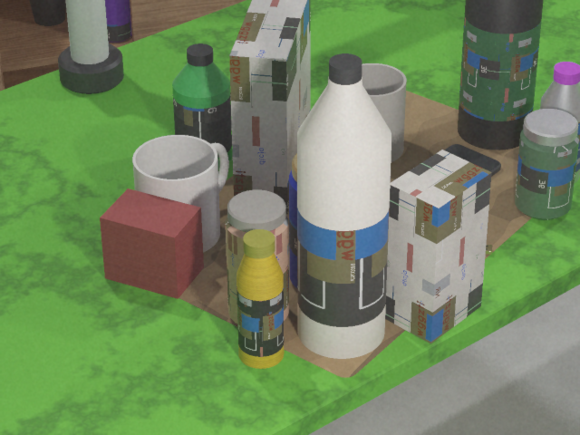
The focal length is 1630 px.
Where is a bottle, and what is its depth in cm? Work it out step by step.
Location: (343, 217)
Opposite edges: (297, 206), (389, 206)
Span in pixels = 389 - 297 = 92 px
Actual span: about 8.6 cm
Distance from the camera = focal length * actual span / span in pixels = 1630 * 8.6 / 92 = 152.4 cm
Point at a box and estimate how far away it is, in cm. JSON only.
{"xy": [269, 93], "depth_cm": 172.5}
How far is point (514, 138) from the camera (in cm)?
191.4
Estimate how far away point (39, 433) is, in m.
1.52
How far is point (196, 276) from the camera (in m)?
1.72
